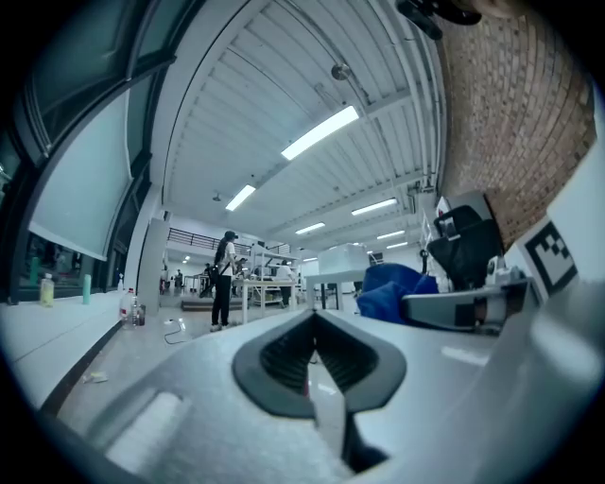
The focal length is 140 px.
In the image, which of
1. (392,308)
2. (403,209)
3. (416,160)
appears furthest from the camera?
(403,209)

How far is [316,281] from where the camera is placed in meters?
1.11

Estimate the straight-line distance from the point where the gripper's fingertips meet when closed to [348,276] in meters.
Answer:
0.95

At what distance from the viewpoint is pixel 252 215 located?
13.433ft

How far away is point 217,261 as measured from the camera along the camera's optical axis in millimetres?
1785

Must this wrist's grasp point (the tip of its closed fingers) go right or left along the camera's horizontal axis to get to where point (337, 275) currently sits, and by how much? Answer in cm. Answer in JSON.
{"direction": "right", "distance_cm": 20.3}

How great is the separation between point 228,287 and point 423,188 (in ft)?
13.49

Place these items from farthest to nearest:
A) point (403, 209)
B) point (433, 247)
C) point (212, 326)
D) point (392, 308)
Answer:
point (403, 209) > point (212, 326) > point (433, 247) > point (392, 308)

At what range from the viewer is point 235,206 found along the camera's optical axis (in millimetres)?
2988

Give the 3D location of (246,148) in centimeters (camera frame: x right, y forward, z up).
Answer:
(-102.3, 199.9, 149.2)

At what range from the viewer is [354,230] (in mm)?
4855

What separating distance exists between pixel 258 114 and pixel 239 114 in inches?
10.29

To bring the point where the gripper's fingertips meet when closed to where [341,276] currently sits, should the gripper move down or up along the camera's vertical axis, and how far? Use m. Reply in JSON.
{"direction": "down", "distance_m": 0.217}

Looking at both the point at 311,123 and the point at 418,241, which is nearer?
the point at 311,123

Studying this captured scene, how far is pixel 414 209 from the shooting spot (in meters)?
3.49

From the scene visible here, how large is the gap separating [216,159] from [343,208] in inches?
130.00

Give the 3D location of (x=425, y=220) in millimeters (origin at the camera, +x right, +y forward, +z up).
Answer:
(2575, 2620, 422)

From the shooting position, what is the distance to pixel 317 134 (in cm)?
156.5

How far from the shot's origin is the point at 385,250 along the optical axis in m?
5.11

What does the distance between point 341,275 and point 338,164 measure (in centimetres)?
224.8

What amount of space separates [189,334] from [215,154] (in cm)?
273.2

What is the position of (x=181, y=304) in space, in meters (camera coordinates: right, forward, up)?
(-2.928, 2.490, -1.506)

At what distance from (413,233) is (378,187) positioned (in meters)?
2.84

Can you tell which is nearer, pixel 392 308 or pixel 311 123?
pixel 392 308

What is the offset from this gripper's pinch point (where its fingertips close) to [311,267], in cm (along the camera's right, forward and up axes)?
(9.2, 501.4, -97.2)

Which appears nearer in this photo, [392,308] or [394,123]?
[392,308]

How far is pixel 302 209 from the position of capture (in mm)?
3967
